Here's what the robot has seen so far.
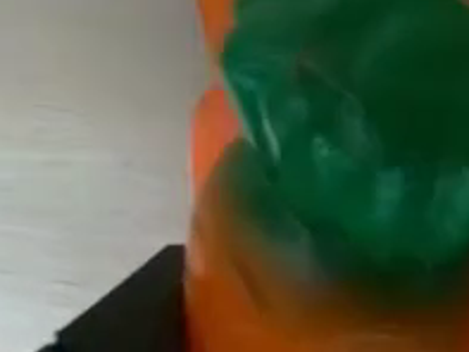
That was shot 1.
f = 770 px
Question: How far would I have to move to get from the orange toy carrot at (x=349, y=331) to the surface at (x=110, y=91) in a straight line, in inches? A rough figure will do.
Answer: 3

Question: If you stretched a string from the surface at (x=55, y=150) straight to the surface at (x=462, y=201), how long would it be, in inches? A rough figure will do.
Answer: 3

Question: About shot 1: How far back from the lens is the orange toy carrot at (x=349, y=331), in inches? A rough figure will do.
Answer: 3

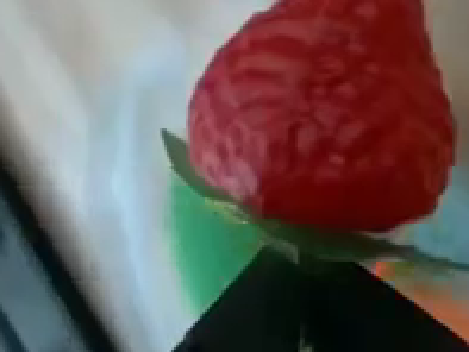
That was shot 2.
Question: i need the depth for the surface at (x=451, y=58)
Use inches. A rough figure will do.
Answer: 9

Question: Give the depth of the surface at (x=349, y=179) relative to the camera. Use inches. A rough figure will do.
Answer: 4

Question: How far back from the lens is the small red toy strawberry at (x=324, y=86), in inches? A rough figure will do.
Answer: 4

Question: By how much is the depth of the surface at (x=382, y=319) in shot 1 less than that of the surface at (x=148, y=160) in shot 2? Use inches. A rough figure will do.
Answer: 12

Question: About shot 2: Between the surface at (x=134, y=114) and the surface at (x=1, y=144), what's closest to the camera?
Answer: surface at (x=134, y=114)

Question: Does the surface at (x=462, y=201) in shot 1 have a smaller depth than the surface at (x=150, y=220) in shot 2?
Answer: yes

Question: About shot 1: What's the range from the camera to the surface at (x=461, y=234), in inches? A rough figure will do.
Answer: 3

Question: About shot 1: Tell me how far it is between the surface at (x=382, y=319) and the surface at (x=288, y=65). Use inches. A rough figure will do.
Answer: 1

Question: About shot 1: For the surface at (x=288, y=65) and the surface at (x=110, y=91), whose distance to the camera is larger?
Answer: surface at (x=110, y=91)

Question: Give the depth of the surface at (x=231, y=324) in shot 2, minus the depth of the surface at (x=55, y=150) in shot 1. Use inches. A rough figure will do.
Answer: -2

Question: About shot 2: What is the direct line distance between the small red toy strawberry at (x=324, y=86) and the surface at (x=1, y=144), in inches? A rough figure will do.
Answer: 17

